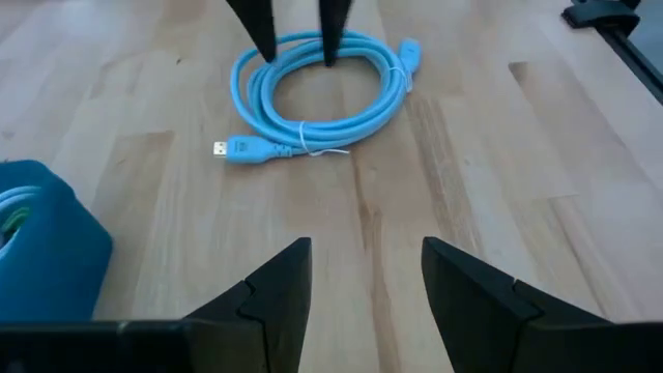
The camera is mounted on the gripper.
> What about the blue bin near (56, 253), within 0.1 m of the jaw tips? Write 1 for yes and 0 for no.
0
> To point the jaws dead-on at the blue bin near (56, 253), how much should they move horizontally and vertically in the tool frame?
left 0.149 m and down 0.031 m
